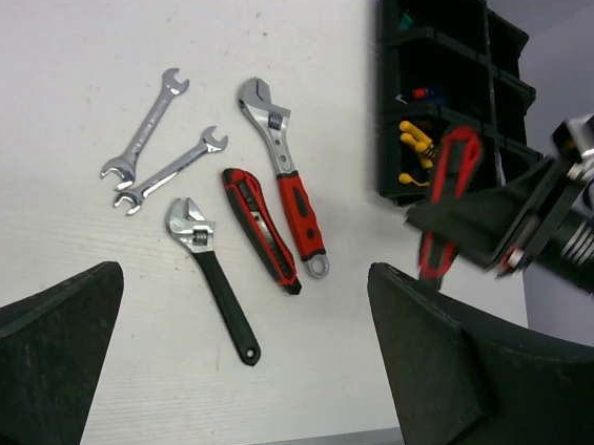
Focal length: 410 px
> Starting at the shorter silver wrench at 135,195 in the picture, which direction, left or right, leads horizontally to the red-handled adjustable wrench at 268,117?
Right.
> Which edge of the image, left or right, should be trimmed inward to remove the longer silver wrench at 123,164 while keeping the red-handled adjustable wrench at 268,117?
Left.
